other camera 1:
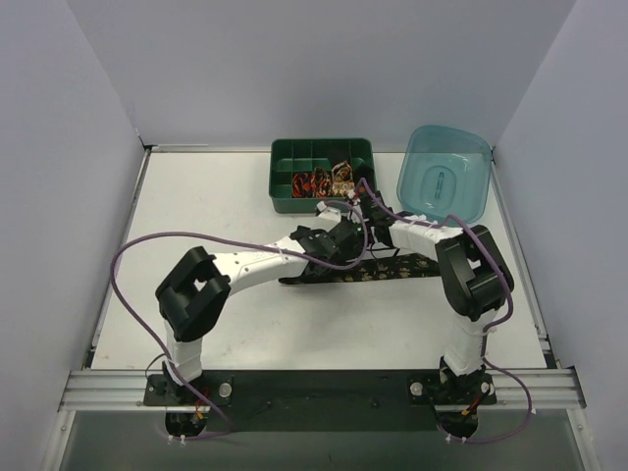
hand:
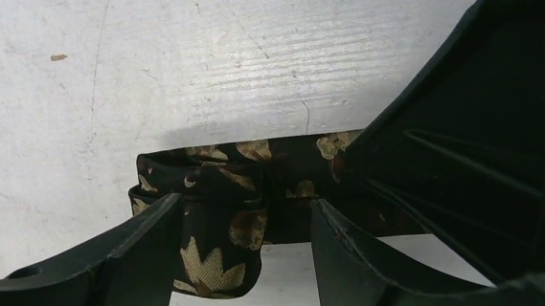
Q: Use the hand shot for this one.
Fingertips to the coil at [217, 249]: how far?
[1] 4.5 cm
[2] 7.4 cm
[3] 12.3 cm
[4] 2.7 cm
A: 4
